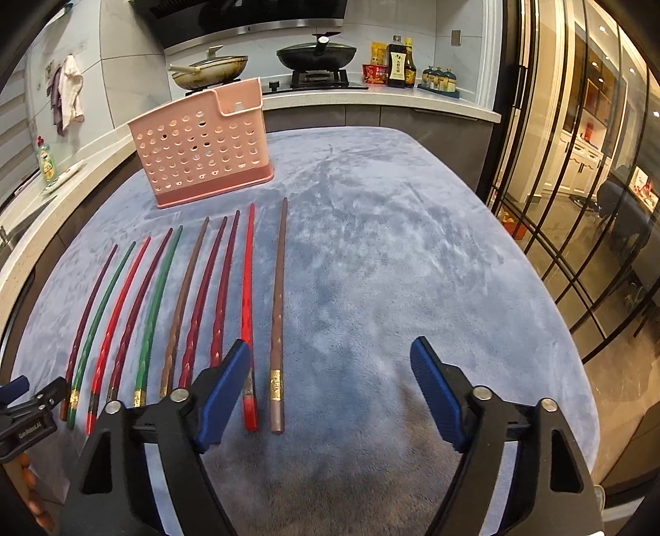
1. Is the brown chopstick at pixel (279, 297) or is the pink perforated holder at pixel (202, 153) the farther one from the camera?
pink perforated holder
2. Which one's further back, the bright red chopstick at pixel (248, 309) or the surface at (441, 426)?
bright red chopstick at pixel (248, 309)
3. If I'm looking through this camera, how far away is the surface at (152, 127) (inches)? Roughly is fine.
9
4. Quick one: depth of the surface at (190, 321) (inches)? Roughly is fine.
7
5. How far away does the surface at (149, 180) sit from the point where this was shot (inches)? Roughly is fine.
11
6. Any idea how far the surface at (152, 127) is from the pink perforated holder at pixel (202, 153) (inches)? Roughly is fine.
3
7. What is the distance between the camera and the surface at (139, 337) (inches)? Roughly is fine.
7
